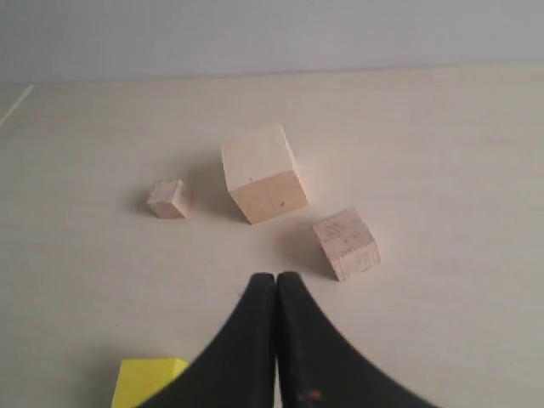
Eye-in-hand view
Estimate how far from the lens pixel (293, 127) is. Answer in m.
Somewhere near 0.628 m.
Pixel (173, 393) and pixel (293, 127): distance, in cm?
They're about 57.9 cm apart.
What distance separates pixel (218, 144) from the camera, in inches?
25.7 in.
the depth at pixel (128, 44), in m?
Approximately 0.754 m.
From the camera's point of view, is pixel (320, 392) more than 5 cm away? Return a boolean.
true
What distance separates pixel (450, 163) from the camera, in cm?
Pixel (450, 163) sits about 50.7 cm away.
